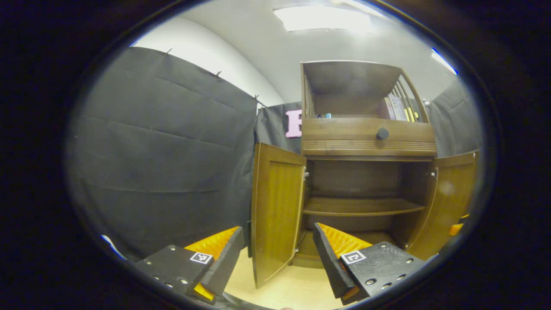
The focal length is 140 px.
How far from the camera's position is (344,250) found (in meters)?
0.077

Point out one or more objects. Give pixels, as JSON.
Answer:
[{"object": "shoe cabinet", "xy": [368, 142]}]

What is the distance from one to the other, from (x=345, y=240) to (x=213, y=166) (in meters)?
1.022

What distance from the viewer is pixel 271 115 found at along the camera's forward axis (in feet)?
4.490

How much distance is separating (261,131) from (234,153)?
15.62 inches

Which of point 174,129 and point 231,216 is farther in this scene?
point 231,216

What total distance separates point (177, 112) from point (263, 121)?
2.839 ft

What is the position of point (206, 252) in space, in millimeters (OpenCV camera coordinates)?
(-57, 90, 77)

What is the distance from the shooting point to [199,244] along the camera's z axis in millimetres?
85

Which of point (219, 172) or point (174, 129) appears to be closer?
point (174, 129)

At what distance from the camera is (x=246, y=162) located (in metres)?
1.261

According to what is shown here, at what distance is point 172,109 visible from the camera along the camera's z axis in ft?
2.297

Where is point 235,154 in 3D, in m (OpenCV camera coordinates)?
(-0.342, -0.027, 1.164)

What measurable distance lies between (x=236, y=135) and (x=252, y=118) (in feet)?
1.091

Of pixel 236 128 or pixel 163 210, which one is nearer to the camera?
pixel 163 210

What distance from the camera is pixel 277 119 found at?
134.1 cm

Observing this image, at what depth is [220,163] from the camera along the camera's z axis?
3.345ft

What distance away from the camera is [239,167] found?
1193 millimetres
